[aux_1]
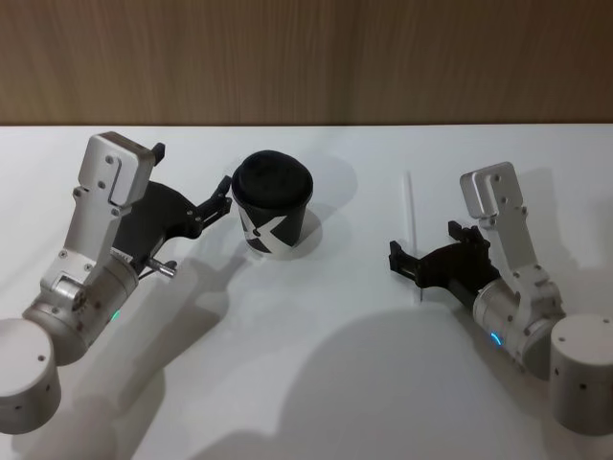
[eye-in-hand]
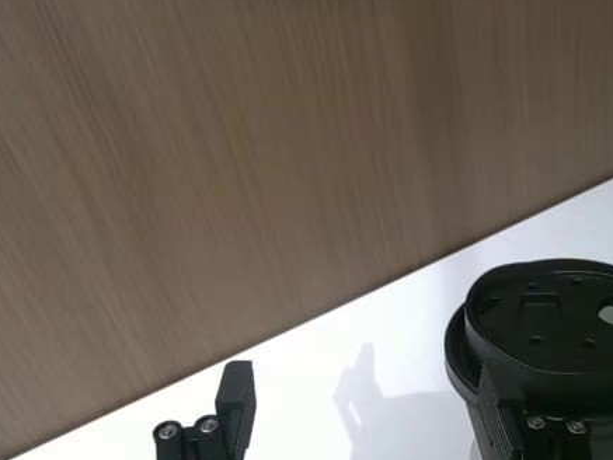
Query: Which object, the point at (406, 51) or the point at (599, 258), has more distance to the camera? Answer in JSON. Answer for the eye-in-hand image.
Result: {"result": "point at (599, 258)"}
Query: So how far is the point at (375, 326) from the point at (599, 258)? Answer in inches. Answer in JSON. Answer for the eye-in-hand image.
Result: {"result_in": 7.0}
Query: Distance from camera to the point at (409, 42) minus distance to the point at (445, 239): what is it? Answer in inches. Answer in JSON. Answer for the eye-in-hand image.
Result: {"result_in": -3.5}
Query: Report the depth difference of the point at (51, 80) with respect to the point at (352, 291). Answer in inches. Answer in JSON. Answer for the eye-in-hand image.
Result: {"result_in": -5.4}
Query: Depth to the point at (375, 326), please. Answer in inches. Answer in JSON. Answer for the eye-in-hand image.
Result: {"result_in": 16.0}
